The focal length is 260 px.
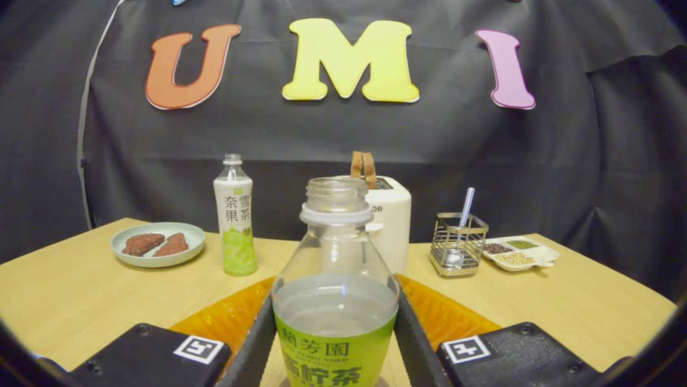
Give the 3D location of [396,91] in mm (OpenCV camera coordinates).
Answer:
(127, -272, 558)

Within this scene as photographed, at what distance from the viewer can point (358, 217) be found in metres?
0.113

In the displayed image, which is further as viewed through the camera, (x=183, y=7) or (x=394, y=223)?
(x=183, y=7)

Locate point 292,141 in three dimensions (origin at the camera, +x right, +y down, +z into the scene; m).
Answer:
(-0.115, -0.134, 0.569)

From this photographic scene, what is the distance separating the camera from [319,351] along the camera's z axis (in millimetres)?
98

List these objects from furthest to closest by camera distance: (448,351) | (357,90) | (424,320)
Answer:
(357,90)
(424,320)
(448,351)

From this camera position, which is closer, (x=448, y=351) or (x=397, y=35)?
(x=448, y=351)

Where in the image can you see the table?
(56, 293)

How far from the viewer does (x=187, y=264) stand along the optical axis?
0.389 m

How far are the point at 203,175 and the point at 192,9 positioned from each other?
615 mm

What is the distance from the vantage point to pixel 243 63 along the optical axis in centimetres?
53.4

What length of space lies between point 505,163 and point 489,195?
10.4 cm

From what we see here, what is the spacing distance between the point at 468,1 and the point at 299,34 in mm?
546

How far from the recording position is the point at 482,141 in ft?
1.872

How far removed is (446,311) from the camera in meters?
0.104

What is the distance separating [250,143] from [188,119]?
0.197m

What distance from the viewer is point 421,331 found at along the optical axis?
90 mm

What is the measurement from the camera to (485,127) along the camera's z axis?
0.564 m
